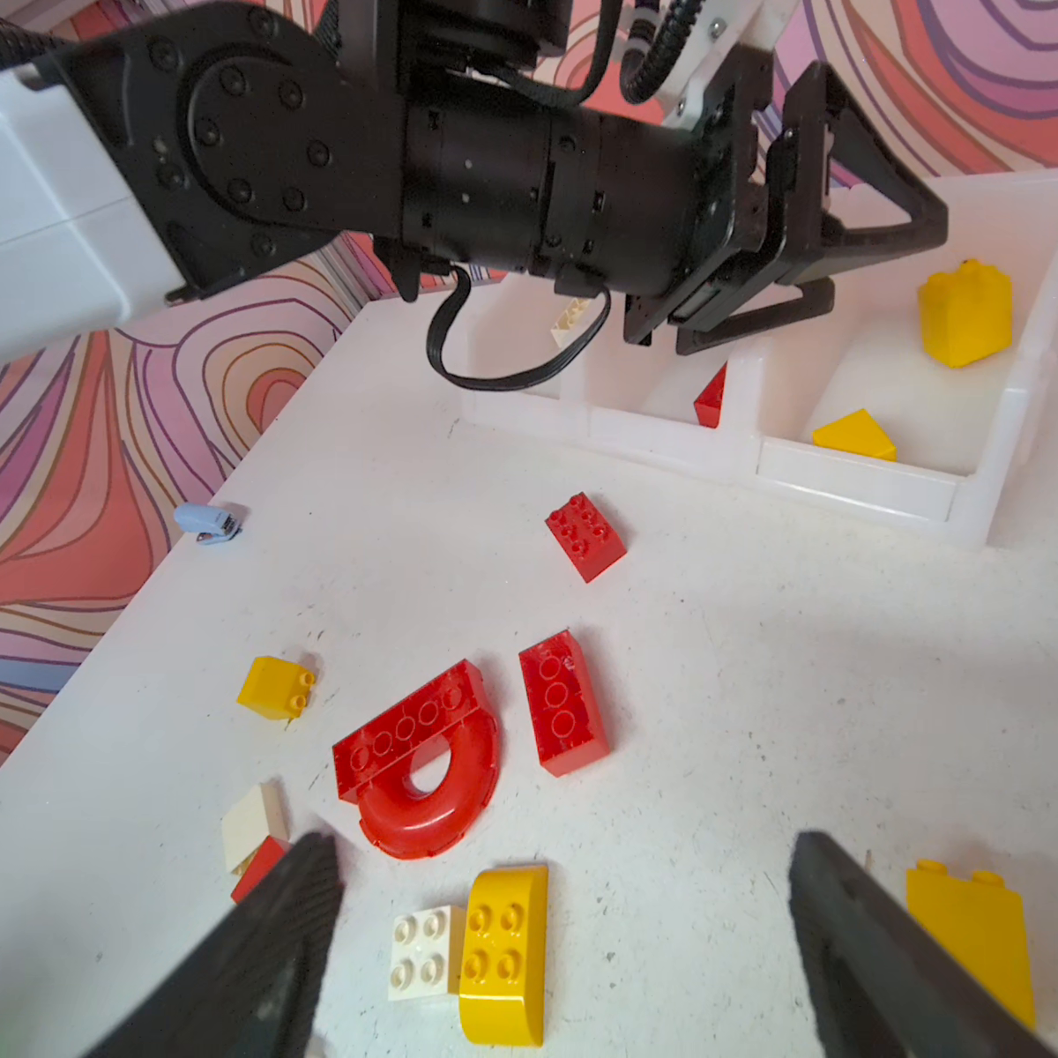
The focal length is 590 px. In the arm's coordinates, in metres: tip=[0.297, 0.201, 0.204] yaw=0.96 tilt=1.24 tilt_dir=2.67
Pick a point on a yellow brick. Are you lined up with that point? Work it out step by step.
Yellow brick: pixel (505, 953)
Going straight down, the gripper lands at: (758, 1013)
Offset right in the image: about -0.100 m
Offset up in the image: about 0.021 m
Image right, in the arm's axes = (cos(yaw), sin(yaw)) = (cos(0.96), sin(0.96)) = (0.574, 0.819)
Image up, in the arm's axes = (-sin(yaw), cos(yaw)) = (-0.819, 0.574)
Move = offset right * image right + offset up * image up = -0.100 * (0.574, 0.819) + 0.021 * (-0.819, 0.574) = (-0.075, -0.070) m
New position = tip + move = (0.297, 0.201) + (-0.075, -0.070) = (0.222, 0.131) m
Length of the move = sqrt((-0.075)^2 + (-0.070)^2) = 0.103 m
Lined up (within 0.02 m)? 0.103 >= 0.02, so no
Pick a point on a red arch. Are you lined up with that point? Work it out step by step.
Red arch: pixel (426, 778)
Going straight down, the gripper lands at: (758, 1013)
Offset right in the image: about -0.168 m
Offset up in the image: about 0.109 m
Image right, in the arm's axes = (cos(yaw), sin(yaw)) = (cos(0.96), sin(0.96)) = (0.574, 0.819)
Image up, in the arm's axes = (-sin(yaw), cos(yaw)) = (-0.819, 0.574)
Move = offset right * image right + offset up * image up = -0.168 * (0.574, 0.819) + 0.109 * (-0.819, 0.574) = (-0.186, -0.075) m
New position = tip + move = (0.297, 0.201) + (-0.186, -0.075) = (0.111, 0.126) m
Length of the move = sqrt((-0.186)^2 + (-0.075)^2) = 0.201 m
Lined up (within 0.02 m)? 0.201 >= 0.02, so no
